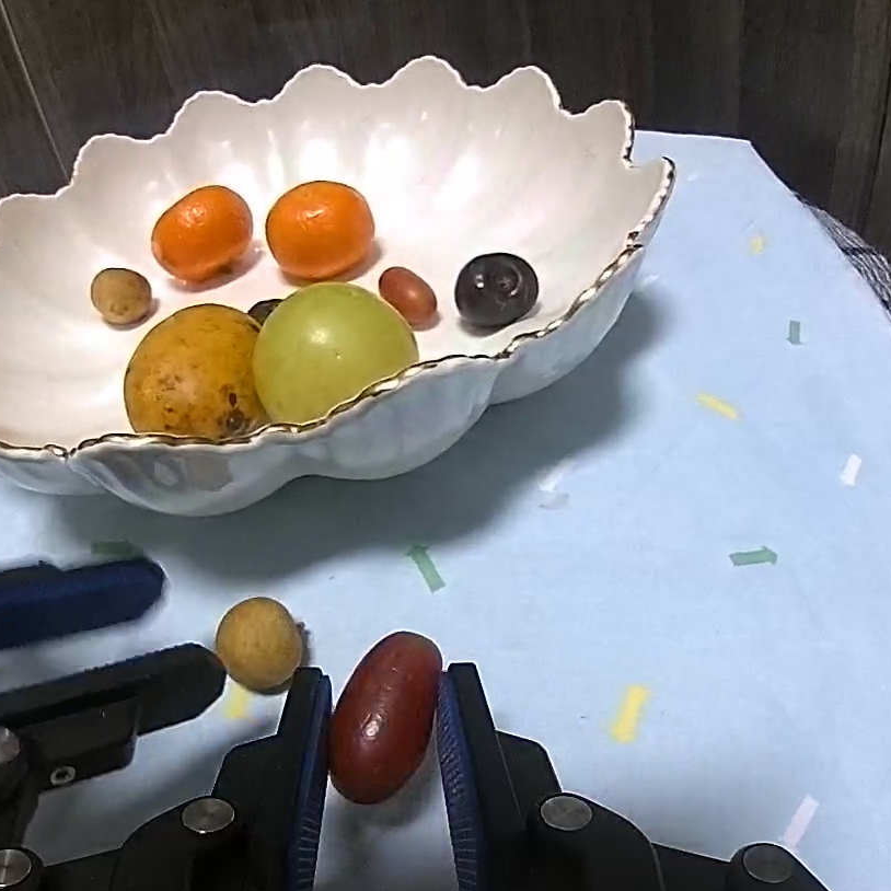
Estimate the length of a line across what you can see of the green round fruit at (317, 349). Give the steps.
Actual span ≈ 4.5 cm
Opposite edges: (255, 387), (391, 306)
Span in the image = sqrt((391 - 255)^2 + (387 - 306)^2) = 158 px
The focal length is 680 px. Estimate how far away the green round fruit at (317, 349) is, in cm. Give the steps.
Distance from the camera = focal length * actual span / span in the image = 680 * 4.5 / 158 = 19.4 cm
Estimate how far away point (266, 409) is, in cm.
19.4
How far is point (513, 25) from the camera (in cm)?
50.7
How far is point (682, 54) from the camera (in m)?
0.365
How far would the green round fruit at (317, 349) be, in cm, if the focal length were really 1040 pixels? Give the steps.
Distance from the camera = focal length * actual span / span in the image = 1040 * 4.5 / 158 = 29.6 cm
